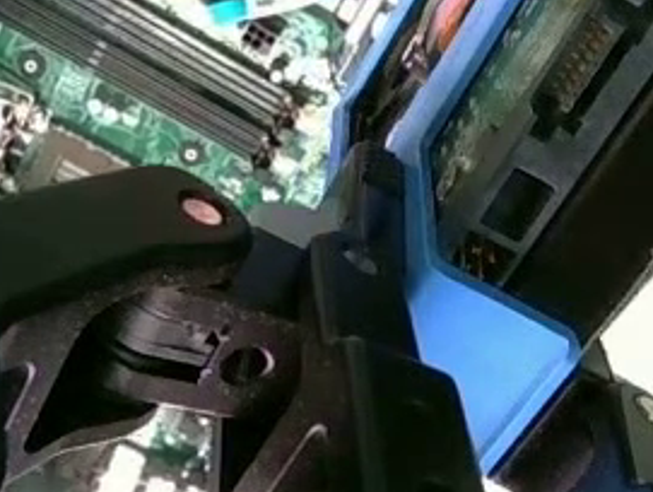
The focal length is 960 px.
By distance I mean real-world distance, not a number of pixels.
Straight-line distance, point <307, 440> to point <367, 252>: 3 cm.
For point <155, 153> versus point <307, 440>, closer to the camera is point <307, 440>.
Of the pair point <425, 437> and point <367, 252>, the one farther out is point <367, 252>.
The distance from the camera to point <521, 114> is 13 cm.
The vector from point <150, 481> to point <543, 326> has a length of 40 cm.
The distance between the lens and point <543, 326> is 13 cm.
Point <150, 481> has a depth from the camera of 49 cm.
